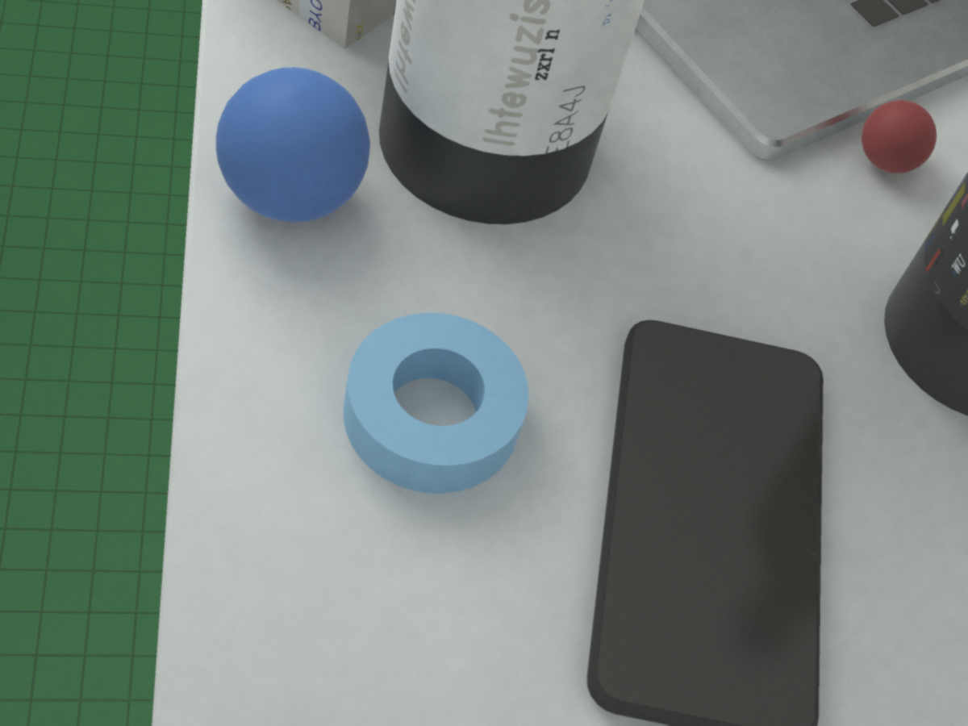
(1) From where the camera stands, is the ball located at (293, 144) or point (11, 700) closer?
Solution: Should be the ball located at (293, 144).
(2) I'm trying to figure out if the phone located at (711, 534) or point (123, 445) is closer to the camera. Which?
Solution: The closer one is the phone located at (711, 534).
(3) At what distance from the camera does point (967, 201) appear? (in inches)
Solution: 20.2 inches from the camera.
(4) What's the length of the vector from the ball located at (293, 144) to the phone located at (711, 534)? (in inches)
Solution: Around 7.8 inches, point to point.
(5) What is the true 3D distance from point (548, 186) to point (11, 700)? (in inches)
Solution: That's roughly 35.7 inches.
